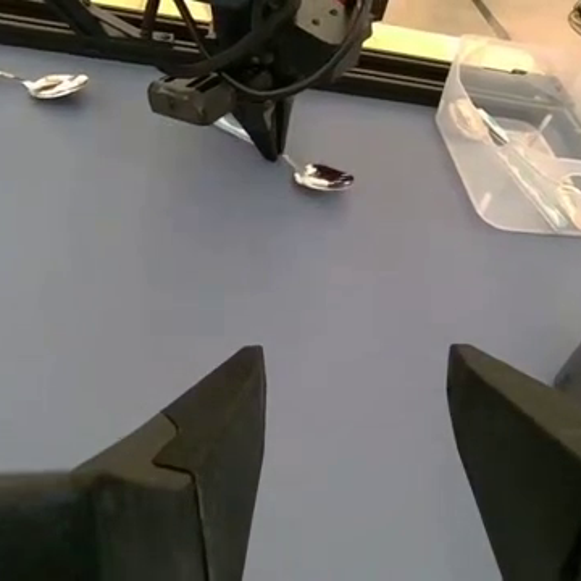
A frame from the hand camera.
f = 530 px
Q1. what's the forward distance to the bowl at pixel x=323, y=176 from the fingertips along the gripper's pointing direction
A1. 13.8 inches

